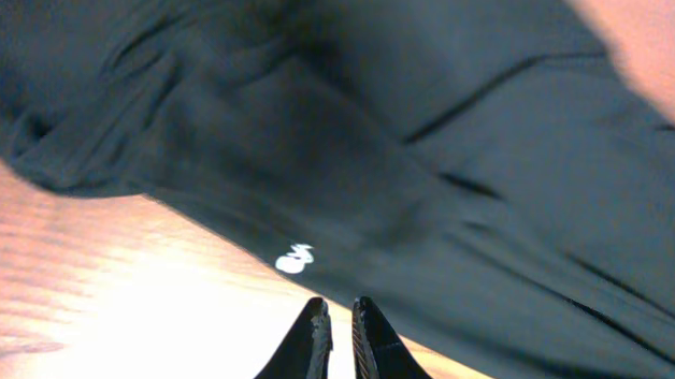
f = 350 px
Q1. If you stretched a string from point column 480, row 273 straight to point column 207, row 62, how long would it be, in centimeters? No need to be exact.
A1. 23

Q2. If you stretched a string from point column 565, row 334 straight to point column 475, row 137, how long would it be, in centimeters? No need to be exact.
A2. 16

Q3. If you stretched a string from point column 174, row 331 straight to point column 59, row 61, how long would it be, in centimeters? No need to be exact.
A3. 16

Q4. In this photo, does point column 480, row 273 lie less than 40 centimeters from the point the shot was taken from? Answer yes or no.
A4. yes

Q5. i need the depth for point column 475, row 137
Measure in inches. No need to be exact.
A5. 10

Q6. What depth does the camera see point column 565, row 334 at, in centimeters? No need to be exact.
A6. 26

